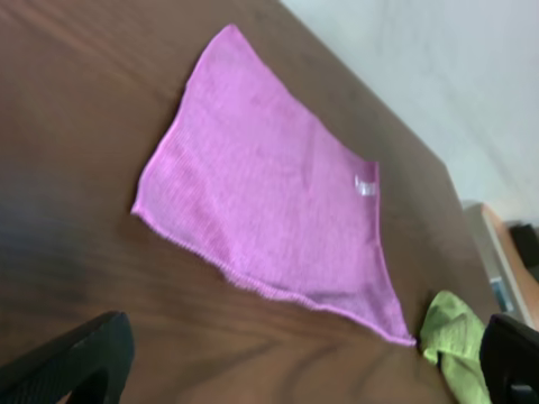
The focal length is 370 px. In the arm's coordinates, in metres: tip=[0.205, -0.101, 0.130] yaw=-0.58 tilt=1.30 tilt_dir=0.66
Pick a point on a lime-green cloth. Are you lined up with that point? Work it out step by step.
Lime-green cloth: at (451, 331)
Going straight down, the gripper lands at: (64, 402)
Gap right in the picture ≈ 0.385 m
Gap up in the picture ≈ 0.129 m
Picture right, in the arm's axes = (cos(yaw), sin(yaw)) = (cos(-0.58), sin(-0.58)) = (0.836, -0.548)
Picture up, in the arm's axes = (-sin(yaw), cos(yaw)) = (0.548, 0.836)
Move = gap right × picture right + gap up × picture up = 0.385 × (0.836, -0.548) + 0.129 × (0.548, 0.836) = (0.393, -0.103) m
Target = tip + move = (0.205, -0.101) + (0.393, -0.103) = (0.598, -0.204) m
Distance to move = √(0.393² + (-0.103)²) = 0.406 m
Lined up (within 0.02 m)? 0.406 ≥ 0.02, so no
